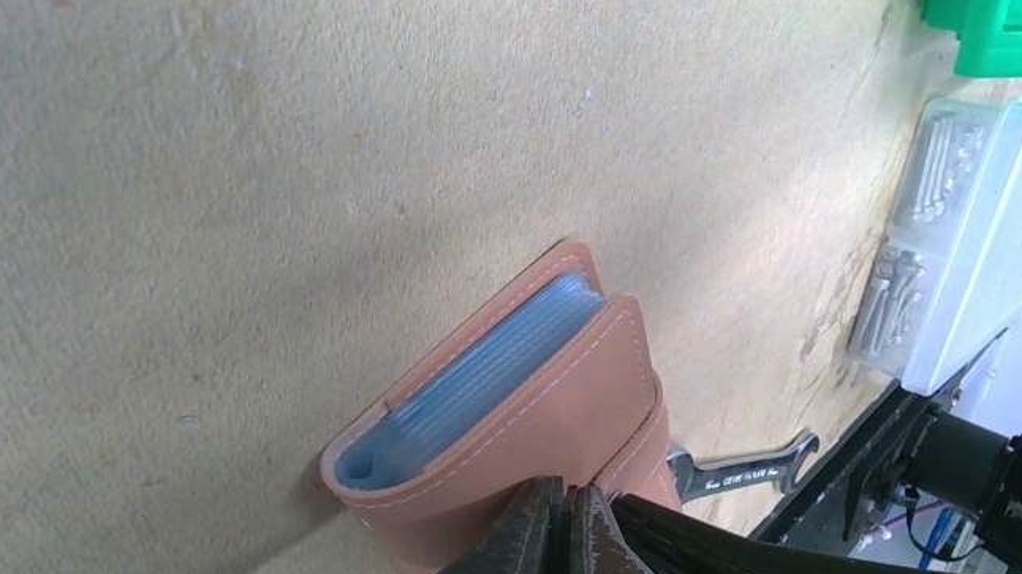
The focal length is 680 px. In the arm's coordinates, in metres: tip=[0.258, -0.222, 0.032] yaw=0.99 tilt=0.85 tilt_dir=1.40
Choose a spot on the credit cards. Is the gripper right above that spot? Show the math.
Credit cards: pixel (465, 389)
Going straight down, the gripper lands at: (564, 493)
Error right in the picture ≈ -0.011 m
Error up in the picture ≈ 0.024 m
Picture right, in the arm's axes = (cos(yaw), sin(yaw)) = (cos(0.99), sin(0.99)) = (0.549, 0.836)
Picture up, in the arm's axes = (-sin(yaw), cos(yaw)) = (-0.836, 0.549)
Move = error right * picture right + error up * picture up = -0.011 * (0.549, 0.836) + 0.024 * (-0.836, 0.549) = (-0.026, 0.004) m
New position = tip + move = (0.258, -0.222) + (-0.026, 0.004) = (0.232, -0.218) m
Length of the move = sqrt((-0.026)^2 + 0.004^2) = 0.026 m
Lined up (within 0.02 m)? 0.026 >= 0.02, so no
